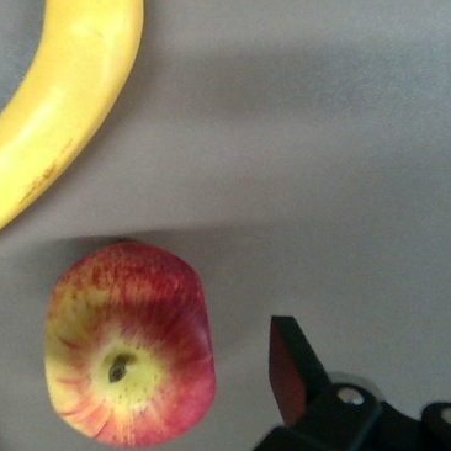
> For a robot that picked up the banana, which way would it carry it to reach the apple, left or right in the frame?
right
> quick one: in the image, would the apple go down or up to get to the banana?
up
